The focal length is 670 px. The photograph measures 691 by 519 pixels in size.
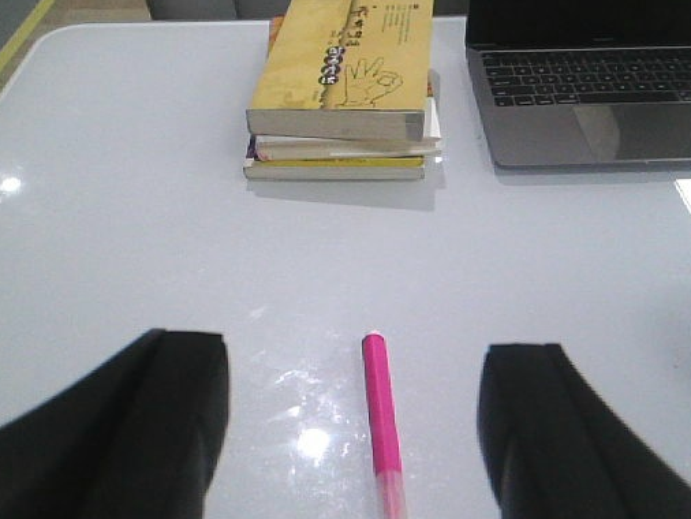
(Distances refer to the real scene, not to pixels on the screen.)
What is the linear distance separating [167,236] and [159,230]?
12 millimetres

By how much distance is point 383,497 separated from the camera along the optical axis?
1.232 ft

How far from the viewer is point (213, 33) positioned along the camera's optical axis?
76.5 centimetres

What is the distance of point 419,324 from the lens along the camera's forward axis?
1.513ft

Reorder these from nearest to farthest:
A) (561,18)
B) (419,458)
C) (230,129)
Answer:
1. (419,458)
2. (230,129)
3. (561,18)

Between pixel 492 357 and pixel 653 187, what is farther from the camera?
pixel 653 187

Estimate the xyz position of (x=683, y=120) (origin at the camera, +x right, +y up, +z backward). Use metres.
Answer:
(0.308, 0.126, -0.602)

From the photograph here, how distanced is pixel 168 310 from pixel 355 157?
0.20m

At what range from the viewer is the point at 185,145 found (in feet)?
2.02

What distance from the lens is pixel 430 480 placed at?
0.38 m

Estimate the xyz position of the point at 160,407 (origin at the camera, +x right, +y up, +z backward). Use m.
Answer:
(-0.026, -0.021, -0.096)

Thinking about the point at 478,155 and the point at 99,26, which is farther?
the point at 99,26

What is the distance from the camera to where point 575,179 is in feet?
1.84

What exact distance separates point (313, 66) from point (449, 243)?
0.20m

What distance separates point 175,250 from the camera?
0.52 metres

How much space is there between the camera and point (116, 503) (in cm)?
8.0

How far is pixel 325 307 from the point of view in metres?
0.47

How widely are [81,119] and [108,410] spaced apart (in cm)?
62.3

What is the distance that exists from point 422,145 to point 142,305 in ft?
0.84

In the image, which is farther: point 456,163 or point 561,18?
point 561,18

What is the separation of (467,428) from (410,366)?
5.5cm

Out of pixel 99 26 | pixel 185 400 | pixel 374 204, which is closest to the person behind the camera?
pixel 185 400

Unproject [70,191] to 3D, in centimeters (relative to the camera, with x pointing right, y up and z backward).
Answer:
(-23.2, 5.7, -57.2)
